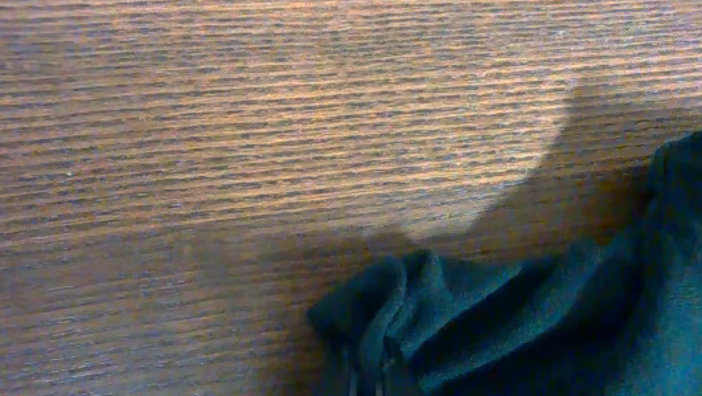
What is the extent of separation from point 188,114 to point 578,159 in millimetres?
98

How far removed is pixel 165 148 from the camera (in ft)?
0.33

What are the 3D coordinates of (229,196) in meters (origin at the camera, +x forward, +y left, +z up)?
(0.101, 0.028, 0.000)

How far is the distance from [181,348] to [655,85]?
0.14 metres

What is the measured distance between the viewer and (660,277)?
94 millimetres

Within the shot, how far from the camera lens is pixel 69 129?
0.327 ft

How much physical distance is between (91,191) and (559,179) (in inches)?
4.45

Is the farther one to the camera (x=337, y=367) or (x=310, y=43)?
(x=310, y=43)

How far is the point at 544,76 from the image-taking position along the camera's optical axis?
0.11 m

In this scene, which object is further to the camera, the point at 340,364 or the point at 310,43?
the point at 310,43

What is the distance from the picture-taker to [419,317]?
3.81 inches

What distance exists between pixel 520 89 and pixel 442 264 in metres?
0.05

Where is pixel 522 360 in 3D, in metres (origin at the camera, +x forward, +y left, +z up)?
(0.098, -0.041, -0.039)

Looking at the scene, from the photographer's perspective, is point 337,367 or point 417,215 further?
point 417,215

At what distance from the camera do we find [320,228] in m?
0.10

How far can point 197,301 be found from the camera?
0.326 feet

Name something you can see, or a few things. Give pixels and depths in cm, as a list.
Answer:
- black shirt (582, 327): 9.9 cm
- bare tabletop (212, 127): 10.2 cm

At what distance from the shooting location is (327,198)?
0.339 feet
